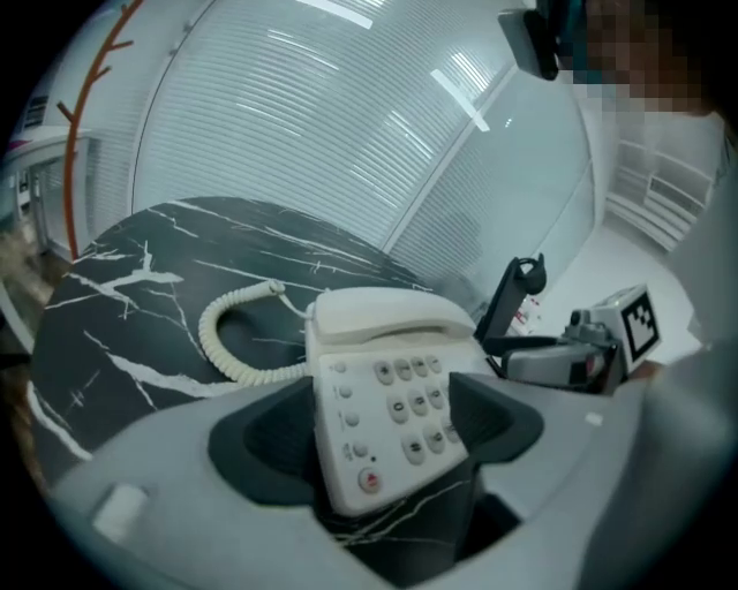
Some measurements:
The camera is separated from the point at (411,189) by 57.5 cm.
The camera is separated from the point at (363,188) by 53.7 cm.
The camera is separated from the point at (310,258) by 33.1 cm.
